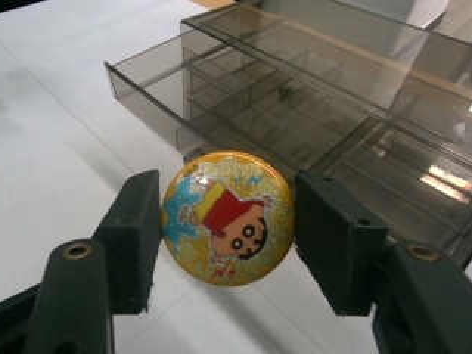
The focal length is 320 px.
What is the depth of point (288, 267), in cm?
22.3
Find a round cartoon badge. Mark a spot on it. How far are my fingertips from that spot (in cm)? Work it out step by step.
Where the fingertips would meet: at (223, 195), depth ≈ 11.2 cm
Round cartoon badge: at (227, 208), depth ≈ 8.6 cm
Ahead = object depth - fingertip depth = 8.6 - 11.2 = -2.6 cm
Right of the fingertips ≈ -0.1 cm
Down from the fingertips ≈ 0.2 cm
Distance = √(ahead² + right² + down²) = √((-2.6)² + (-0.1)² + 0.2²) = 2.6 cm
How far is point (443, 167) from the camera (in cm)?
16.2
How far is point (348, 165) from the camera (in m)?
0.198
